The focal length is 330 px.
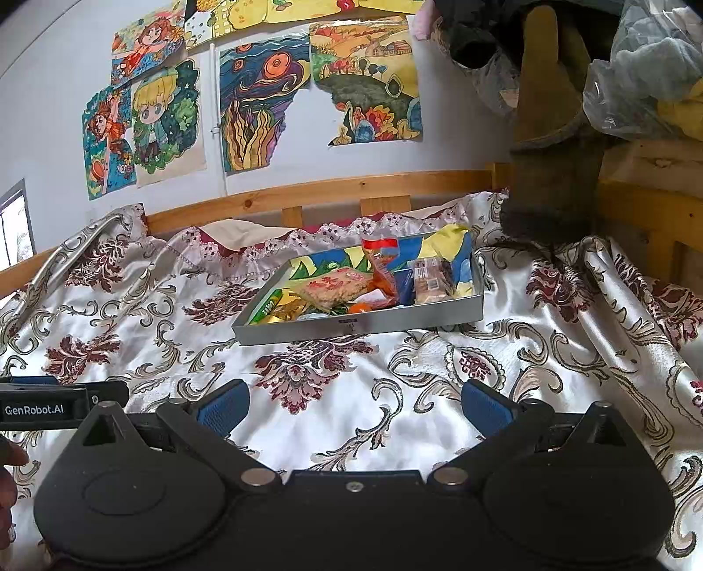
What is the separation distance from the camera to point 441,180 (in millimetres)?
721

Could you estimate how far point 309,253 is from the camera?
0.688m

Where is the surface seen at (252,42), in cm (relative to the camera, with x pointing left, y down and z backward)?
(27.9, -70.6, -64.6)

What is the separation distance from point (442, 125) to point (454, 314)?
589mm

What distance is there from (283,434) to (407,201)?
0.618 m

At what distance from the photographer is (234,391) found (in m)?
0.114

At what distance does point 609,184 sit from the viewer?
342 millimetres

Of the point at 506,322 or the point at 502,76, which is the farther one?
the point at 502,76

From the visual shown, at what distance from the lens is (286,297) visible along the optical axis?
0.586 meters

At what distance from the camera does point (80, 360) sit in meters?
0.383

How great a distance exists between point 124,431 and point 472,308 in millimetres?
365

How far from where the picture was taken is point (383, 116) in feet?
2.387

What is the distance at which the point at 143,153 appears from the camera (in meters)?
0.762

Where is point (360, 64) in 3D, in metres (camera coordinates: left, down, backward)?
(-0.013, -0.605, -0.674)

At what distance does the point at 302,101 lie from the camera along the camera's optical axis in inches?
28.27

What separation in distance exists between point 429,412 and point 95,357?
448 millimetres

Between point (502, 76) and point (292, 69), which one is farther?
point (292, 69)

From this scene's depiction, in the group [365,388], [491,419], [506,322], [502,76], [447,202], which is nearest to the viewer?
[491,419]

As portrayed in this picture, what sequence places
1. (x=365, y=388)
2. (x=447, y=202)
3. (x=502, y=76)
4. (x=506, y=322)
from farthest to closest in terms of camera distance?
(x=447, y=202)
(x=502, y=76)
(x=506, y=322)
(x=365, y=388)

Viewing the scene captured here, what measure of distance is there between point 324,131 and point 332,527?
2.793 feet

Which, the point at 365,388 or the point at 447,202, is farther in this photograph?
the point at 447,202

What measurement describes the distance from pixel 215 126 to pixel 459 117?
0.645 metres

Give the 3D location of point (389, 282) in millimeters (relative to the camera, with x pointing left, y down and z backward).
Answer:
(-45, -28, -432)
